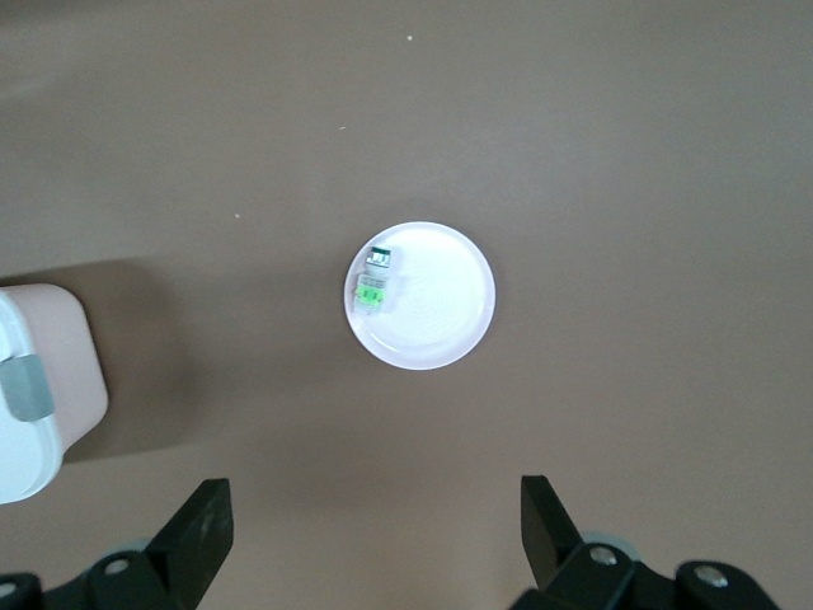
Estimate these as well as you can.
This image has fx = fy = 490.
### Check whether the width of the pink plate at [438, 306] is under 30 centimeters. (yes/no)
Yes

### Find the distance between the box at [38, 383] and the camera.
48.9 centimeters

